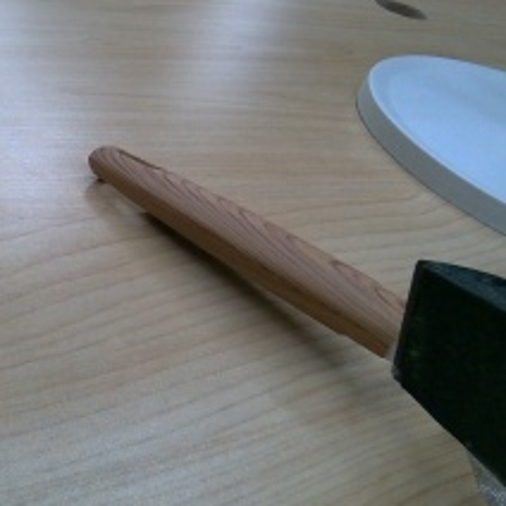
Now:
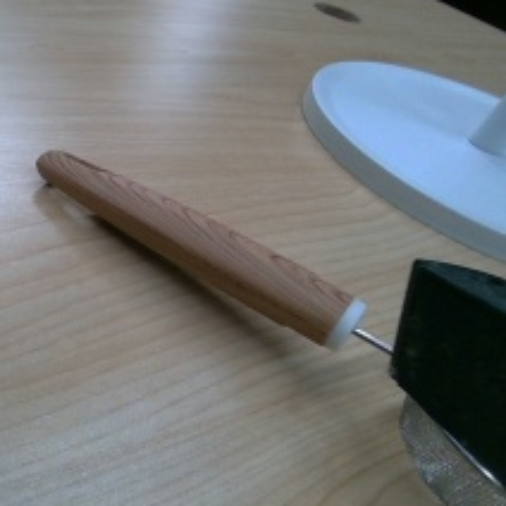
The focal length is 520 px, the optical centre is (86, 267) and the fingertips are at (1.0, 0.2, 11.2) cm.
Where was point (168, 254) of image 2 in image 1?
[221, 255]
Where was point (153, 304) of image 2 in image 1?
[205, 305]
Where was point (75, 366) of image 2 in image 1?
[124, 365]
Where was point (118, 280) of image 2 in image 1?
[170, 279]
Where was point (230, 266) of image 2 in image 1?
[287, 270]
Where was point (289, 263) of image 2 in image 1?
[350, 270]
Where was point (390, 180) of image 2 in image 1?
[456, 182]
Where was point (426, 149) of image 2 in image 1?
[492, 150]
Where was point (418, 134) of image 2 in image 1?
[484, 135]
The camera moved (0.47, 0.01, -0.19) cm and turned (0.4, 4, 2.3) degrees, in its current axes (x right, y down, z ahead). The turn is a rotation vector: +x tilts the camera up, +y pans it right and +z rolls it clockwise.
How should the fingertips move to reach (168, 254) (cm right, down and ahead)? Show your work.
Same point in image 1: (221, 255)
Lens distortion: small, but the shift is too small to rely on once the turn is undone
Depth ≈ 17.2 cm
Right of the camera = (x - centre x) × depth / focal length = (168 - 86) × 17.2 / 520 = 2.7 cm
Down from the camera = (y - centre y) × depth / focal length = (254 - 267) × 17.2 / 520 = -0.4 cm
Offset = (right, down, depth) - fingertips = (2.7, -0.4, 17.2) - (1.0, 0.2, 11.2) = (1.7, -0.6, 6.0) cm
If I closed now, would that point be between the fingertips? no
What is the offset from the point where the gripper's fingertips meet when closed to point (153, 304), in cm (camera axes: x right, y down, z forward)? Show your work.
Same point in image 1: (205, 305)
Lens distortion: small
Without the rotation = (205, 305) rotated by (-0.4, -4, -2.3) degrees = (169, 304)
Parallax in x = 169 - 153 = 16 px
Pixels from centre = 169 - 86 = 83 px
Depth = (focal length × move right - pixels from centre × move ahead) / parallax = (520 × 0.47 - 83 × (-0.19)) / 16 = (244.4 - (-15.77)) / 16 = 260.17 / 16 = 16.3 cm
Right of the camera = (x - centre x) × depth / focal length = (153 - 86) × 16.3 / 520 = 2.1 cm
Down from the camera = (y - centre y) × depth / focal length = (304 - 267) × 16.3 / 520 = 1.2 cm
Offset = (right, down, depth) - fingertips = (2.1, 1.2, 16.3) - (1.0, 0.2, 11.2) = (1.1, 1.0, 5.1) cm
If I closed now, would that point be between the fingertips? no
